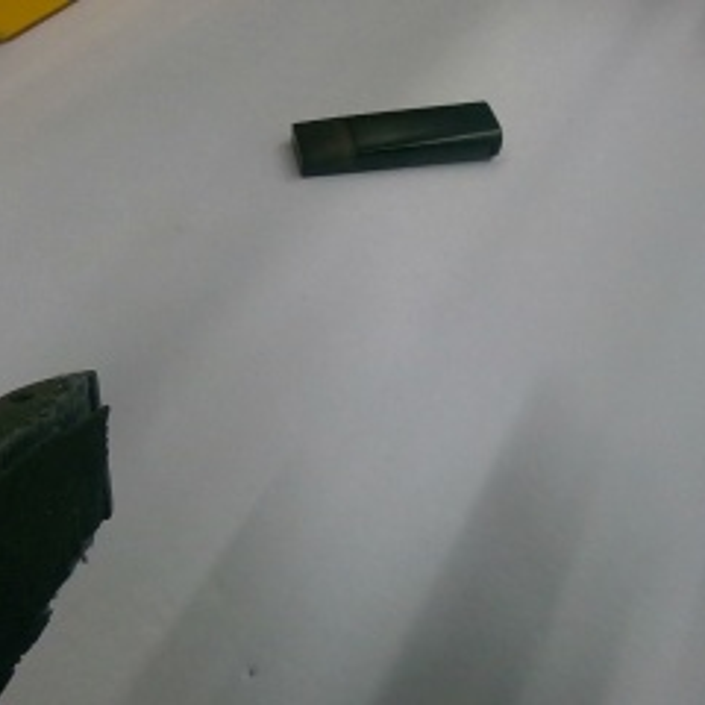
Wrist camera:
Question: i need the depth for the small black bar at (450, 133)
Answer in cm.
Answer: 18.7

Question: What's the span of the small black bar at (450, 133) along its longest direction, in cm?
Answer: 6.1

